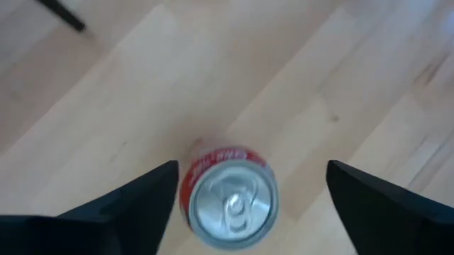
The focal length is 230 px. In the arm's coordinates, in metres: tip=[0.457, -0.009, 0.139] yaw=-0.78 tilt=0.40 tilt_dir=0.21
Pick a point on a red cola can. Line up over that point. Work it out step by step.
Red cola can: at (229, 197)
Going straight down, the gripper lands at: (234, 160)
Gap right in the image ≈ -0.003 m
Gap up in the image ≈ -0.023 m
Image right, in the arm's axes = (cos(yaw), sin(yaw)) = (cos(-0.78), sin(-0.78)) = (0.711, -0.703)
Image up, in the arm's axes = (-sin(yaw), cos(yaw)) = (0.703, 0.711)
Move = gap right × image right + gap up × image up = -0.003 × (0.711, -0.703) + (-0.023) × (0.703, 0.711) = (-0.018, -0.014) m
New position = tip + move = (0.457, -0.009) + (-0.018, -0.014) = (0.439, -0.023) m
Length of the move = √((-0.018)² + (-0.014)²) = 0.023 m
Lined up before moving (within 0.02 m)? 0.023 ≥ 0.02, so no
